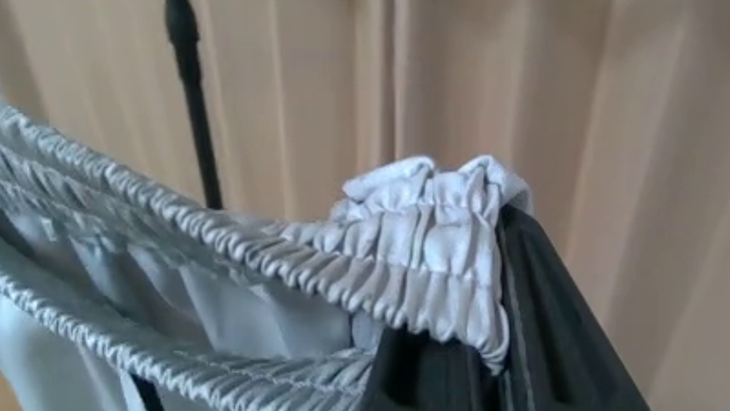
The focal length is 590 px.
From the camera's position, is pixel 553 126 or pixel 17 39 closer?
pixel 553 126

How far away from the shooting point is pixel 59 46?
3.846 feet

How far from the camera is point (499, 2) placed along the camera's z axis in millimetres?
700

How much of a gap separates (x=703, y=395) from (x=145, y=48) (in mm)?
1048

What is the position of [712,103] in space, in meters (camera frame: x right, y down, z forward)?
(0.378, -0.113, 0.612)

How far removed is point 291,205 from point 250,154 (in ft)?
0.411

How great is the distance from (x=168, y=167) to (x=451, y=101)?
635mm

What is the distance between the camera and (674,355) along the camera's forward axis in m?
0.806

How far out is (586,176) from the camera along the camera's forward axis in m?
0.751

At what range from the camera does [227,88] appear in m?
1.004

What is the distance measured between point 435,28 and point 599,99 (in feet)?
0.724

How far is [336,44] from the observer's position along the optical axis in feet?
2.779

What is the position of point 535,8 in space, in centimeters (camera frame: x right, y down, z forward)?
(19.0, -21.9, 65.4)

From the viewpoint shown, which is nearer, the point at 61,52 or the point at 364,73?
the point at 364,73

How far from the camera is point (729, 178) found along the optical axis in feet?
2.098

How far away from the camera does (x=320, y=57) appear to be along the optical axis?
859 mm

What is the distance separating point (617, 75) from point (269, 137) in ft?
1.953

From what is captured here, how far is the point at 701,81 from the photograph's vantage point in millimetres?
613

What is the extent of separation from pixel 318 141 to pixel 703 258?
57.5cm

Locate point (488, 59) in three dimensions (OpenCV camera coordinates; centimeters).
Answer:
(15.6, -18.3, 74.3)
